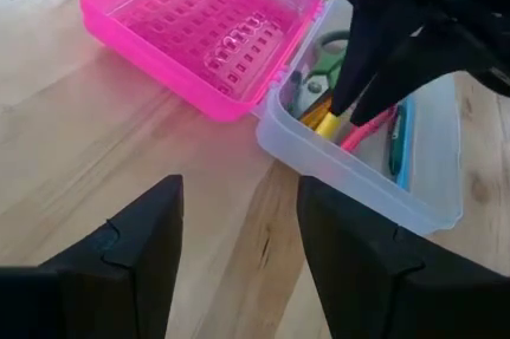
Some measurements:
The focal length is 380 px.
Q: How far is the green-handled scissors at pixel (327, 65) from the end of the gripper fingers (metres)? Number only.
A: 0.246
